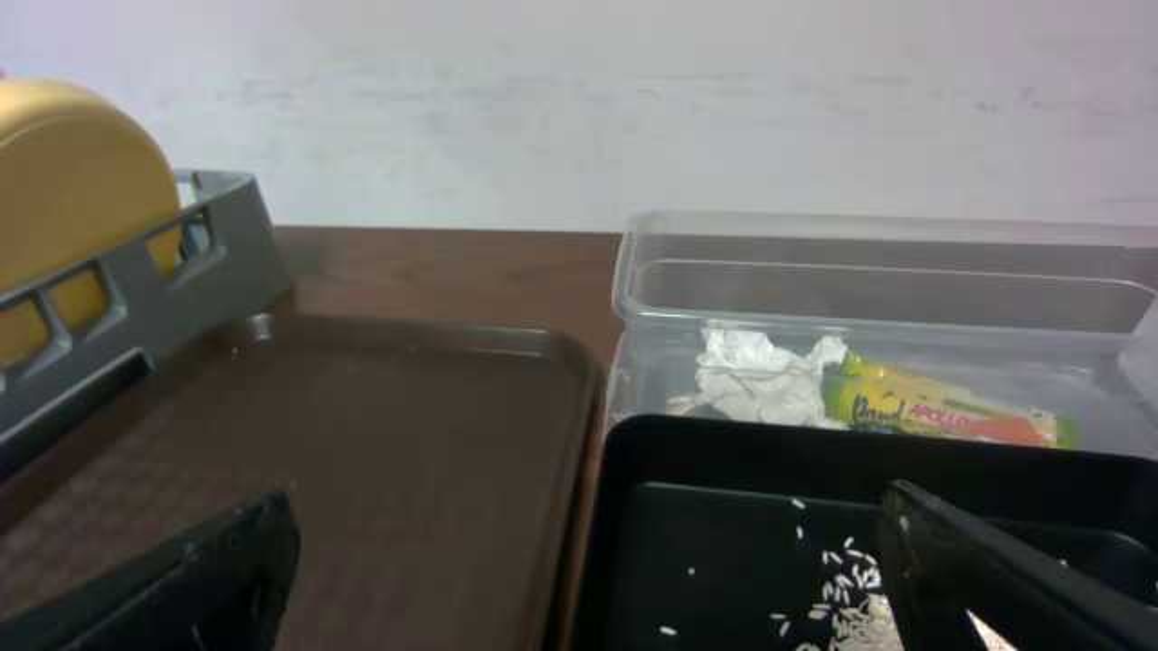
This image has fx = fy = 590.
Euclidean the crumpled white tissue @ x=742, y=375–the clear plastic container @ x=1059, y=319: 22 cm
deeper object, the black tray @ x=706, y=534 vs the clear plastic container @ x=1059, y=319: the clear plastic container
